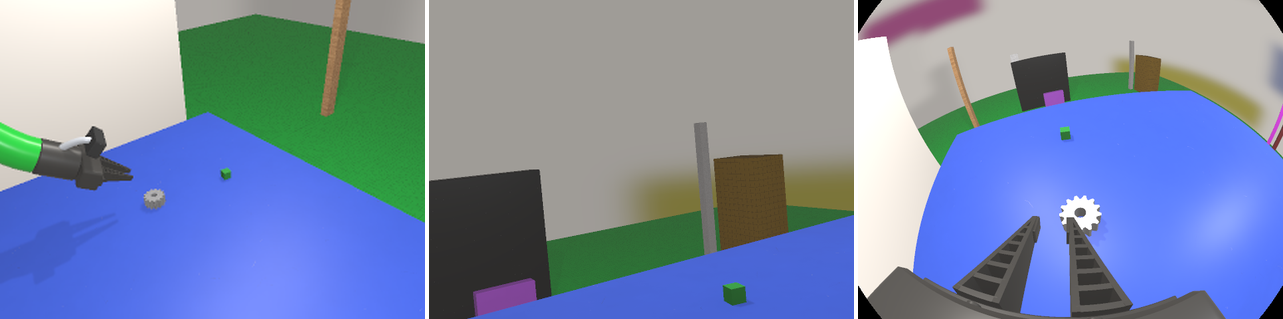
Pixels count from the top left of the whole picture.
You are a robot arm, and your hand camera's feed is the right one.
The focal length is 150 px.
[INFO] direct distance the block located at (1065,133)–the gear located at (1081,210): 179 mm.
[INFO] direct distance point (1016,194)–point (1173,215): 238 mm.
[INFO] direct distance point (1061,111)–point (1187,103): 497 mm.
